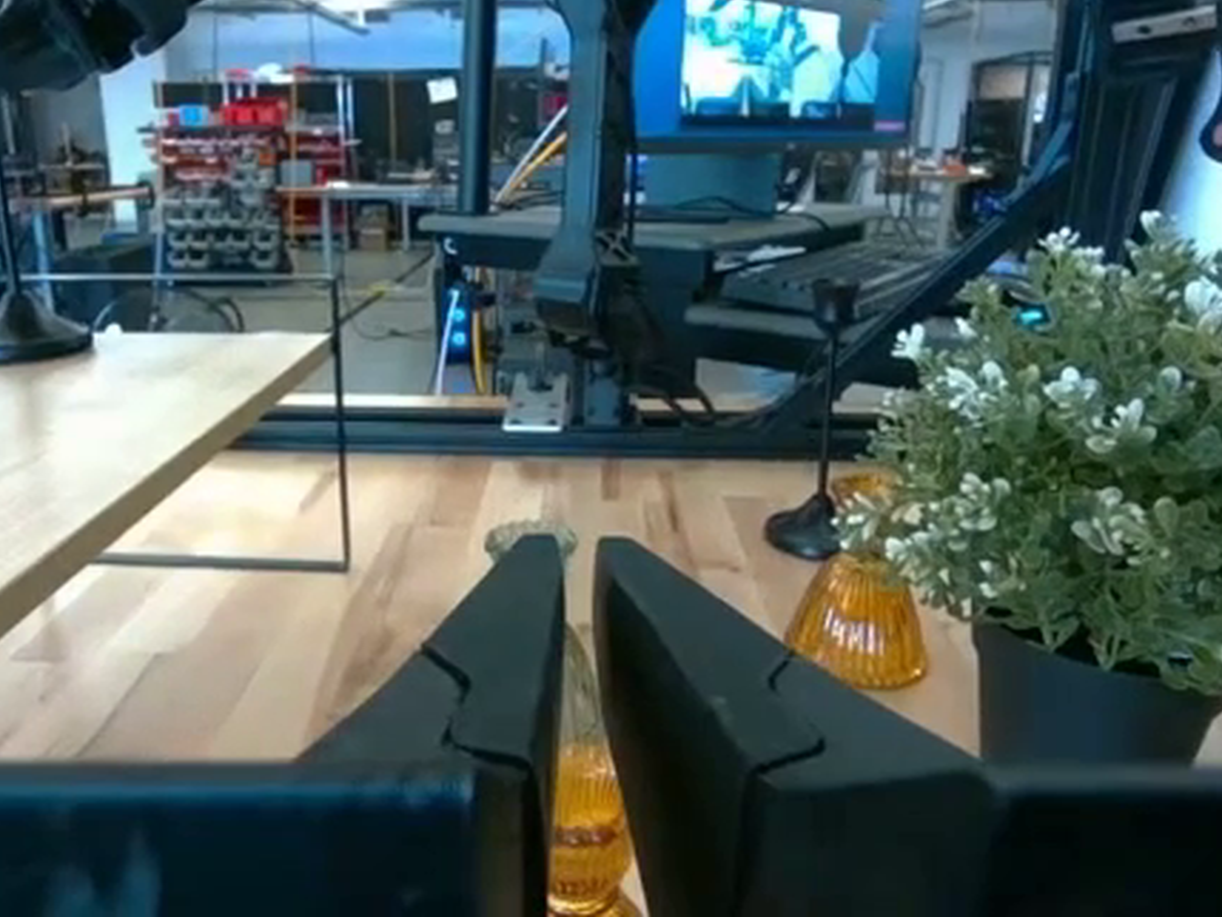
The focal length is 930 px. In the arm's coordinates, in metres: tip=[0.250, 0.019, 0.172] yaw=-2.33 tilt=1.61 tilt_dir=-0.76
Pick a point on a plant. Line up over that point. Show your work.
Plant: at (1132, 508)
Spot straight below the gripper: below the picture
Gap right in the picture ≈ 0.174 m
Gap up in the picture ≈ 0.150 m
Picture right, in the arm's axes = (cos(yaw), sin(yaw)) = (cos(-2.33), sin(-2.33)) = (-0.688, -0.725)
Picture up, in the arm's axes = (-sin(yaw), cos(yaw)) = (0.725, -0.688)
Move = gap right · picture right + gap up · picture up = 0.174 · (-0.688, -0.725) + 0.150 · (0.725, -0.688) = (-0.011, -0.229) m
New position = tip + move = (0.250, 0.019) + (-0.011, -0.229) = (0.239, -0.210) m
Distance to move = √((-0.011)² + (-0.229)²) = 0.229 m
Lined up before moving (within 0.02 m)? 0.229 ≥ 0.02, so no
